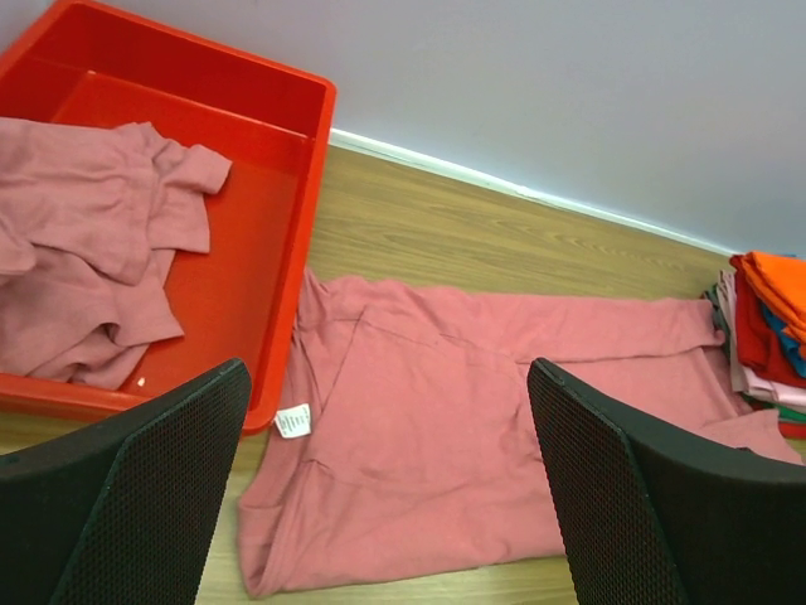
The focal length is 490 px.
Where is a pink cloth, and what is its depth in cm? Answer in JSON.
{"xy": [416, 478], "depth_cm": 42.5}
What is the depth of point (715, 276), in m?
0.786
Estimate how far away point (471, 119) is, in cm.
65.5
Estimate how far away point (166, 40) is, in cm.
53.2
